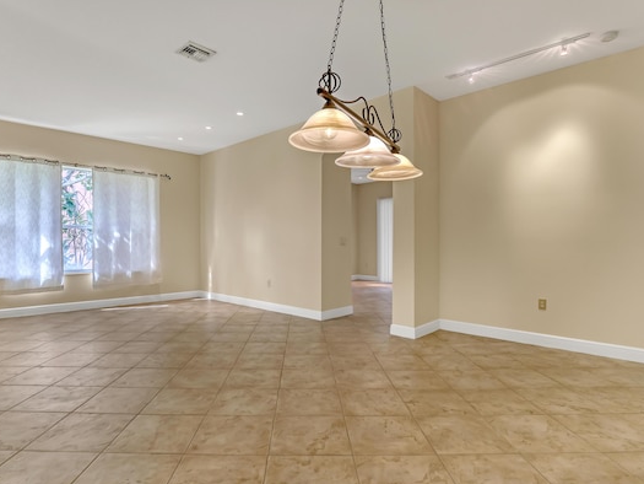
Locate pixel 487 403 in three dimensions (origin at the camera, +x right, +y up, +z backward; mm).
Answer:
(1174, -1155, -2569)

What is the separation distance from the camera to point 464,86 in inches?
166

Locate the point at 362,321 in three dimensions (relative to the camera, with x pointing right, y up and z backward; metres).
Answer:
(0.57, -1.15, -5.07)

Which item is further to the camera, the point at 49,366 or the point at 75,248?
the point at 75,248

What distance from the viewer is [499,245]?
4231mm

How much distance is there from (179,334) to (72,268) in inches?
116

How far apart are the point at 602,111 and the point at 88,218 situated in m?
7.23

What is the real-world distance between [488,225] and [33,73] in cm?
542

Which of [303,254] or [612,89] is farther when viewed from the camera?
[303,254]

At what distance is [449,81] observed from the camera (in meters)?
4.06

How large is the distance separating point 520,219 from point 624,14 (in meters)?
1.95

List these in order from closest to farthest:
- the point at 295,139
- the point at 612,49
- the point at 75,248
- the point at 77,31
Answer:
the point at 295,139 < the point at 77,31 < the point at 612,49 < the point at 75,248

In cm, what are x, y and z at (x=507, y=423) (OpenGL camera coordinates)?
(117, -115, -230)

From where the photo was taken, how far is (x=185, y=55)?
3.26 metres

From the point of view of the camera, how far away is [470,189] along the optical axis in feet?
14.5

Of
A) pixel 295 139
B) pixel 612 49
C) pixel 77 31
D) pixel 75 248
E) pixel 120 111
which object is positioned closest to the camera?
pixel 295 139

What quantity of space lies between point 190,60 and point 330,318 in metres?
3.77

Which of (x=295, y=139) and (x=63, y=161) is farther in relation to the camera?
(x=63, y=161)

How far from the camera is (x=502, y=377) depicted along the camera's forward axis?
3064 millimetres

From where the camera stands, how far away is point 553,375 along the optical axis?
3.14m

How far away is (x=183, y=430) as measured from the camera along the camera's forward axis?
206 centimetres

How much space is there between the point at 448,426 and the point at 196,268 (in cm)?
602

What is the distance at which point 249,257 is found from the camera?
20.0 feet
